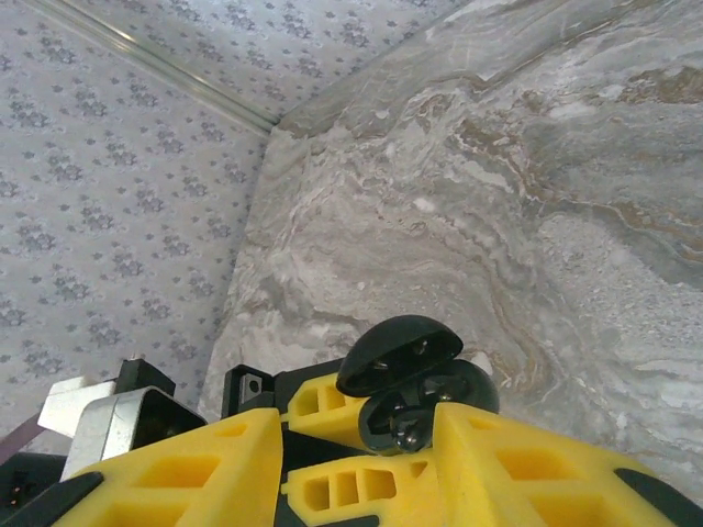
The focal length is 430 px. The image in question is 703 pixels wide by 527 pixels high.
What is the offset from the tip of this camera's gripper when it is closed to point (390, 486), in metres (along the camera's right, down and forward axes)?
(0.012, 0.044, 0.059)

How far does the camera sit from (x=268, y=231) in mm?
708

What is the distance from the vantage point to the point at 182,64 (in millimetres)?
750

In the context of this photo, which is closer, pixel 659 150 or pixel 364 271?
pixel 659 150

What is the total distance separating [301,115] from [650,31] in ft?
1.79

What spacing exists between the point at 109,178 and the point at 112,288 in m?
0.18

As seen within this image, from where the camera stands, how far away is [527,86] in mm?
392

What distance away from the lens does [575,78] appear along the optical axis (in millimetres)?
356

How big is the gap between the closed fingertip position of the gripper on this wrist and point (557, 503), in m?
0.04

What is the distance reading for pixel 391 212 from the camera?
48.4cm

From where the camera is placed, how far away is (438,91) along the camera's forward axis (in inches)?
19.20

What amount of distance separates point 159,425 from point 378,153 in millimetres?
451

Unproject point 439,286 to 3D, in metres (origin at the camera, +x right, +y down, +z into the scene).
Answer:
(0.080, 0.021, 0.399)

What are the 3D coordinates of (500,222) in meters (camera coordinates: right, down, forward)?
(0.126, -0.035, 0.369)

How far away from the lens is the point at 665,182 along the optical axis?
0.920 ft

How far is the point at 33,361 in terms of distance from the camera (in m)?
0.61

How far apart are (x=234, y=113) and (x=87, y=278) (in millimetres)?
402

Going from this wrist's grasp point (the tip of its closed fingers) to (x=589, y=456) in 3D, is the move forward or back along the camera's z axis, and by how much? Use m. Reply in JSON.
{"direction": "back", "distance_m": 0.027}

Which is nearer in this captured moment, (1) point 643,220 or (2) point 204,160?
(1) point 643,220

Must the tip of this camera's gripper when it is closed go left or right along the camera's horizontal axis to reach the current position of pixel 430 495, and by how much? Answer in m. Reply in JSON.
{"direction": "right", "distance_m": 0.024}

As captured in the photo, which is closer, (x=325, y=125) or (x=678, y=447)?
(x=678, y=447)

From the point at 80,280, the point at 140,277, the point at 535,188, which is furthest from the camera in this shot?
the point at 140,277

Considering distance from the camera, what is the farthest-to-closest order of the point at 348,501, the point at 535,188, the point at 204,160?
the point at 204,160
the point at 535,188
the point at 348,501

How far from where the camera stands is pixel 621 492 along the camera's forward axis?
2.26 inches

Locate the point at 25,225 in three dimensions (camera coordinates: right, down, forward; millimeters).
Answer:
(-476, -54, 617)

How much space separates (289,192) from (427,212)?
12.54 inches

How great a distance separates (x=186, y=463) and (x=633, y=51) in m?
0.40
